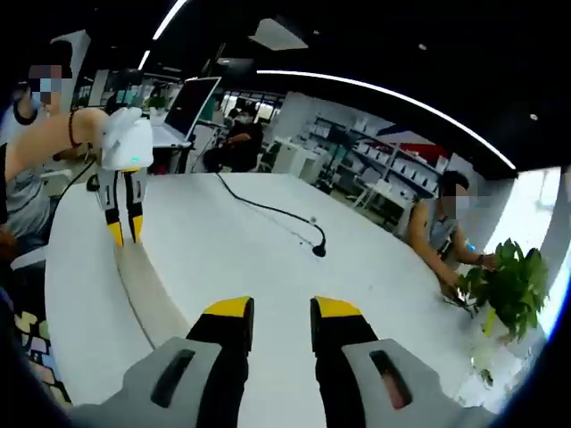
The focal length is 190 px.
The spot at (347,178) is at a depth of 453 cm.
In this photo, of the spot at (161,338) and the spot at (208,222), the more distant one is the spot at (208,222).
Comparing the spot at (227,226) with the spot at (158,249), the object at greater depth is the spot at (227,226).
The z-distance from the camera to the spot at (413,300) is 42 cm.
